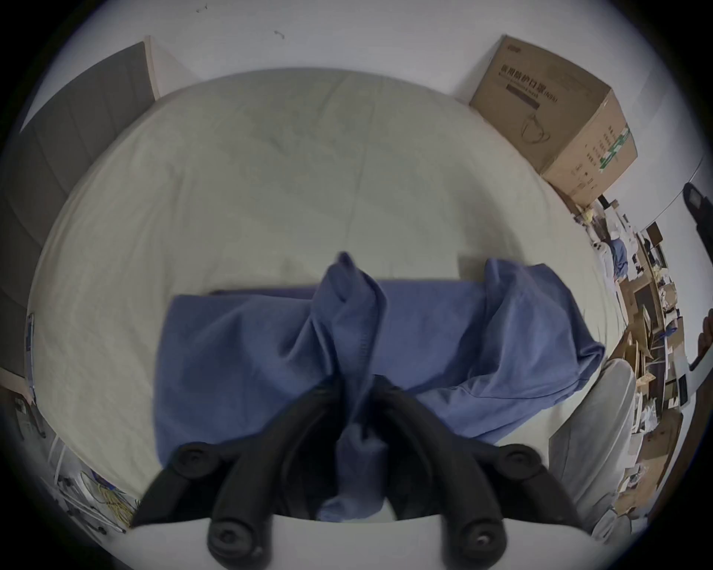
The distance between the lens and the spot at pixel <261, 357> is 4.6 inches.
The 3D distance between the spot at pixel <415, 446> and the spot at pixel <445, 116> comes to 28.0 inches.
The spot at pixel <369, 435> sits 3.2 inches from the camera.
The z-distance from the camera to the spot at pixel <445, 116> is 17.6 inches.
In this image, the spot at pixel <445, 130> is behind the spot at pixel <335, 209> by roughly 6.7 inches.
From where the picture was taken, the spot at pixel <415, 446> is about 2.1 inches away.
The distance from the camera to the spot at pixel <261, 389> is 4.4 inches.
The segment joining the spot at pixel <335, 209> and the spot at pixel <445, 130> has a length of 15.9 inches.
